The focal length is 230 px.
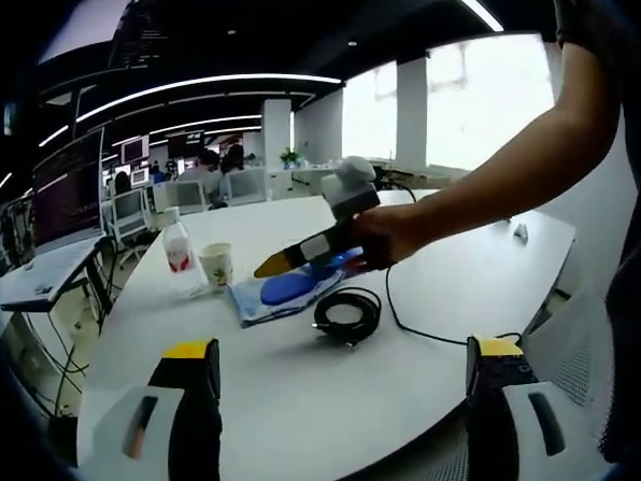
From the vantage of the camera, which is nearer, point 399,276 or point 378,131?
point 399,276

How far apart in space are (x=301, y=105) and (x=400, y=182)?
16.096 feet

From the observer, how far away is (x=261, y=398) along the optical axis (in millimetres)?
212

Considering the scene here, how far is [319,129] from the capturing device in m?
5.404

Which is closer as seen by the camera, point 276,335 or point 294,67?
point 276,335

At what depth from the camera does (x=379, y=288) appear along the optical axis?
0.421 metres

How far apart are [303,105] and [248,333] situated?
23.285ft

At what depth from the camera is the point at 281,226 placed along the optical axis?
790mm

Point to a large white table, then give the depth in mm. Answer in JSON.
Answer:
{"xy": [293, 399], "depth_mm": 213}

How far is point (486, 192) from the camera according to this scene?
0.641ft

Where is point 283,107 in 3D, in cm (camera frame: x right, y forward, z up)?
(-104.1, 528.2, 354.9)

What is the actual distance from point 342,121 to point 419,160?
2.394m

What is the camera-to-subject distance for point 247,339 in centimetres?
30.5

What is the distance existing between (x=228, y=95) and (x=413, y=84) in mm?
4098

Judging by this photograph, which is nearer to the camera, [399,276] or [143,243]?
[399,276]

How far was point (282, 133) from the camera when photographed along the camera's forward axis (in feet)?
18.081

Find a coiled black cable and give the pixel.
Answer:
(349,312)

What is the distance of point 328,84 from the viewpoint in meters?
4.444

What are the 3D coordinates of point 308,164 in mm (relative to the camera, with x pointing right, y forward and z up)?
(-224, 3780, 1316)
